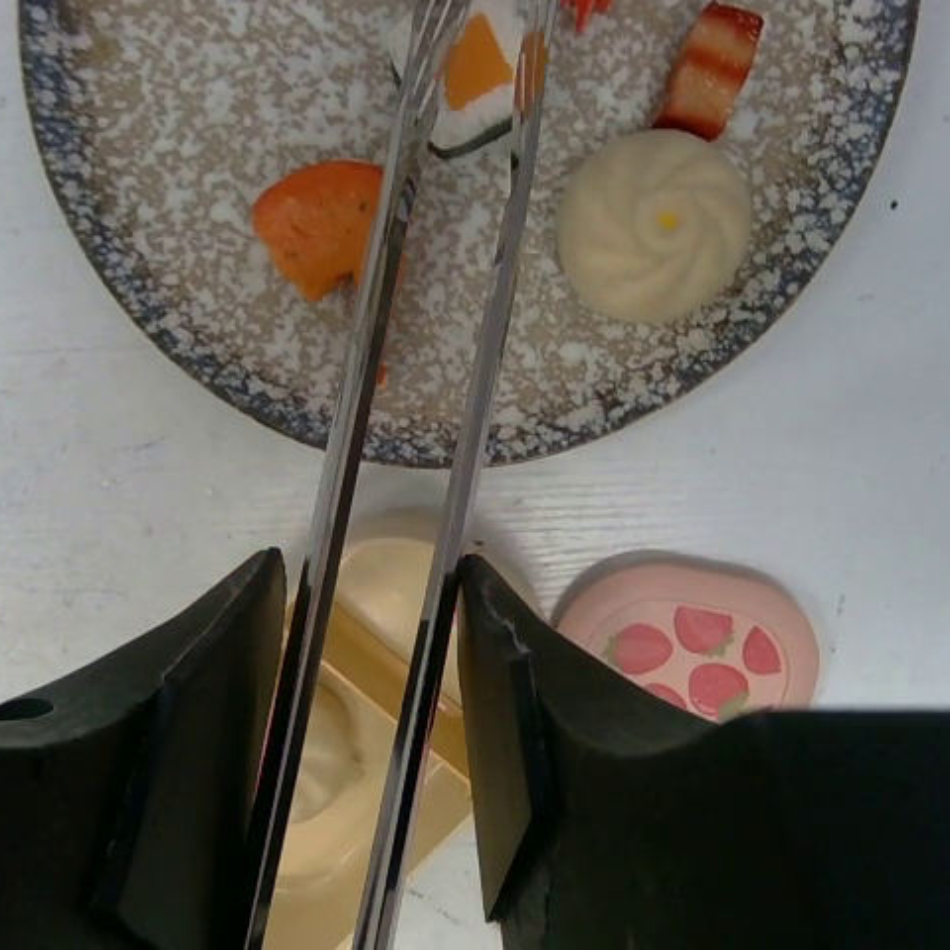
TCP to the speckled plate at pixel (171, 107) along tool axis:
18 centimetres
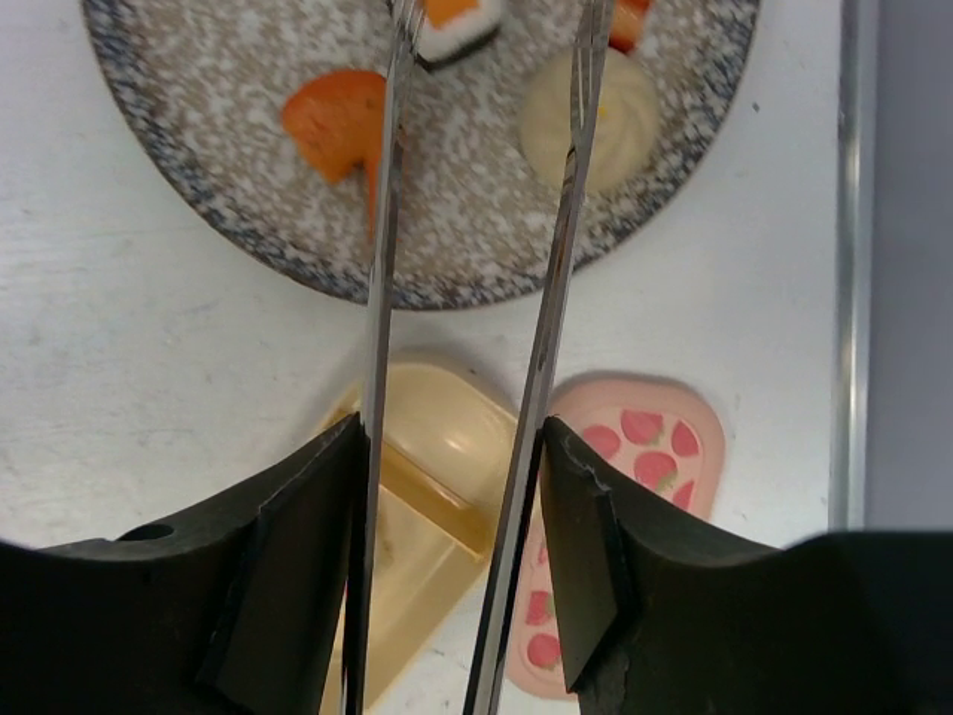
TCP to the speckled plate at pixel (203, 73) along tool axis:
17 centimetres
